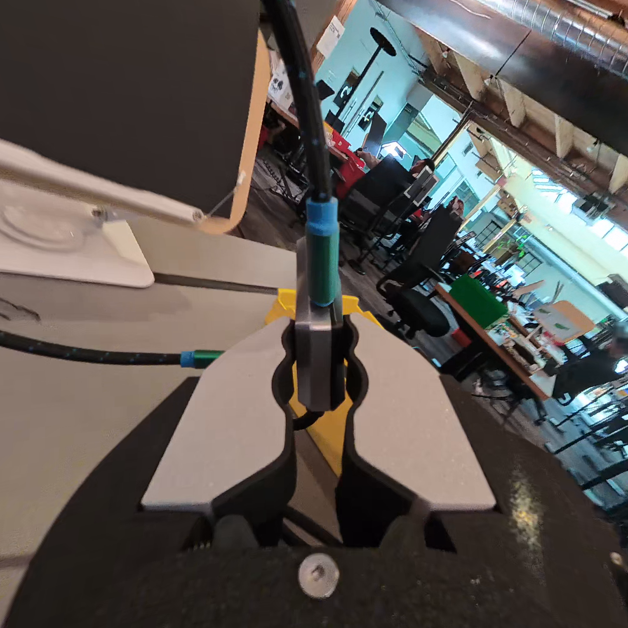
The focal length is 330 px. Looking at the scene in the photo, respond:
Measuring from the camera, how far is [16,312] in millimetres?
316

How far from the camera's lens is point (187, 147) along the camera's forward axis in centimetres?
36.6

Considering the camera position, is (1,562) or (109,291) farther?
(109,291)

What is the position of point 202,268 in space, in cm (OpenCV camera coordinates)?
(-18.3, -7.0, 56.6)

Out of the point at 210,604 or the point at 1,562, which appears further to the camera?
the point at 1,562

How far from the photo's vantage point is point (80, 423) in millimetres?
273

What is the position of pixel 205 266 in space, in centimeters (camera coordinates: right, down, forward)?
(-17.9, -7.4, 57.5)

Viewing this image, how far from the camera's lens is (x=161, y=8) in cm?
33.2

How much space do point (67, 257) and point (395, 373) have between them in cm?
44.0

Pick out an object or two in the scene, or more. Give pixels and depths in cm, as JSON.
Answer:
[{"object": "grey HDMI plug", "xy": [315, 360], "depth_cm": 11.5}, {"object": "table", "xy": [35, 441], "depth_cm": 24.6}, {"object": "yellow block", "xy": [326, 437], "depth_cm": 40.1}]

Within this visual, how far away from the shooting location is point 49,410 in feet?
0.880

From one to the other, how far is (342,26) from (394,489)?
666.3 centimetres

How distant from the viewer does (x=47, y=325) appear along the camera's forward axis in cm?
32.4

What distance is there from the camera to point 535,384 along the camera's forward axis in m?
1.453

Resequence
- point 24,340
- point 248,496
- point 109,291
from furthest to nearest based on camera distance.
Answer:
point 109,291 > point 24,340 > point 248,496

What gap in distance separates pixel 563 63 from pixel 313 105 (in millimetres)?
5012

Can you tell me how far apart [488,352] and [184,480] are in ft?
5.932

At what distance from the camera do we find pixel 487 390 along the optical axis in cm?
337.2
